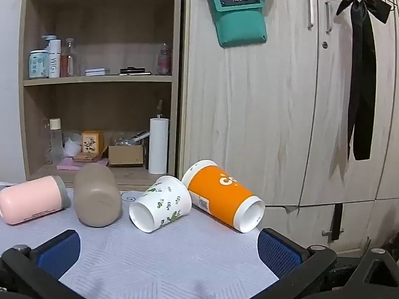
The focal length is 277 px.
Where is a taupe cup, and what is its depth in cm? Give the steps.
Position in the image: (97, 196)
Opposite edges: (73, 197), (120, 193)
Span in pixels = sqrt((120 - 73)**2 + (197 - 193)**2) = 47 px
Real span ~ 7.2 cm
Distance = focal length * real span / span in pixels = 277 * 7.2 / 47 = 42.4 cm
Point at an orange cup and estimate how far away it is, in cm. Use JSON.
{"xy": [222, 196], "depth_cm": 43.0}
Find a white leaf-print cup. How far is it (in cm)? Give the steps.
Position in the image: (160, 204)
Opposite edges: (130, 218), (187, 188)
Span in pixels = sqrt((187 - 130)**2 + (218 - 188)**2) = 64 px
Real span ~ 10.0 cm
Distance = focal length * real span / span in pixels = 277 * 10.0 / 64 = 43.3 cm
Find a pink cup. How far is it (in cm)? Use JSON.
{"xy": [32, 200], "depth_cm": 40.2}
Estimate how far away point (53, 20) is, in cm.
88.7
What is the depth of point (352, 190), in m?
0.804
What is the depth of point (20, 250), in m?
0.086
